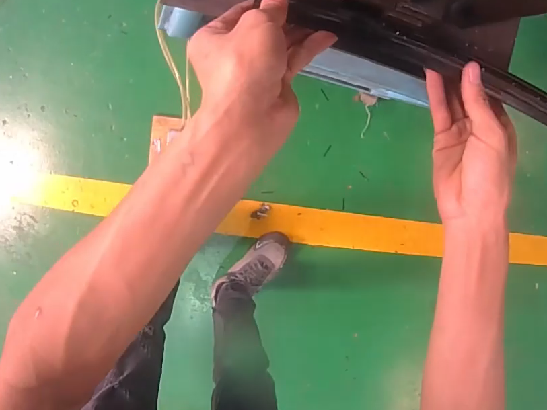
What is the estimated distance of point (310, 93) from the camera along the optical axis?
988 millimetres

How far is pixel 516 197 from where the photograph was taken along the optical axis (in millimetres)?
1084

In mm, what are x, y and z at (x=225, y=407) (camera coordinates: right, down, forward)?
(-82, 343, 639)

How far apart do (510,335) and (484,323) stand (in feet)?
4.108

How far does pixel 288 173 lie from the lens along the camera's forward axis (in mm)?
1082

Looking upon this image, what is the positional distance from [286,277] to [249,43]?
0.981m

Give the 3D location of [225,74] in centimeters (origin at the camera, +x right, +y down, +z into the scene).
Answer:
(-2.7, -7.2, 22.0)

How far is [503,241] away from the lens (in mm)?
288

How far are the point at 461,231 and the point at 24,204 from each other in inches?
46.01

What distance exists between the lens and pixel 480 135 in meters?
0.283

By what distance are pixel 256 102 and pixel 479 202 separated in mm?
186

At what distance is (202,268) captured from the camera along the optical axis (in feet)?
3.727

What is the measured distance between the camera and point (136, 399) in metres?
0.514

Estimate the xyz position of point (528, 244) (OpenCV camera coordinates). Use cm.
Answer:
(78.3, 12.8, 109.4)

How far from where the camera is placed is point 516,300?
3.947 ft

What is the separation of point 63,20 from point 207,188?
39.07 inches

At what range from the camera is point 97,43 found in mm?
944
